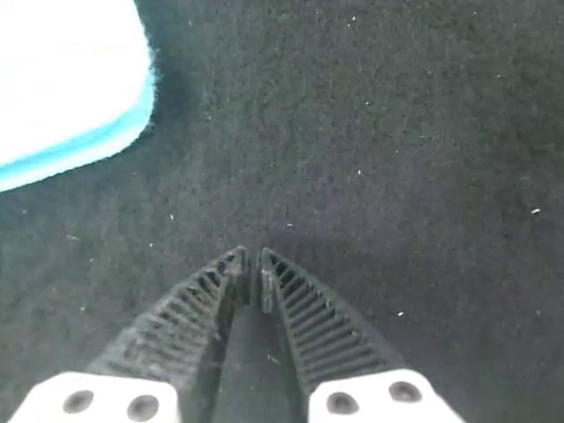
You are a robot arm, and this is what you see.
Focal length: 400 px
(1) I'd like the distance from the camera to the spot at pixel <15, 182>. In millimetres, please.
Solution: 143 millimetres
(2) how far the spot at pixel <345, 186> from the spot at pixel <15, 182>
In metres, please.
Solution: 0.119 metres
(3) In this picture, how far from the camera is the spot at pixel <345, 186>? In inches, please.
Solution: 5.8 inches
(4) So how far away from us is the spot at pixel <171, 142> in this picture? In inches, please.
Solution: 5.8 inches
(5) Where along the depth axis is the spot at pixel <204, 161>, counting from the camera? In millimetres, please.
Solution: 147 millimetres
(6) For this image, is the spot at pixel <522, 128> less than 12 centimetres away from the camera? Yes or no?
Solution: no
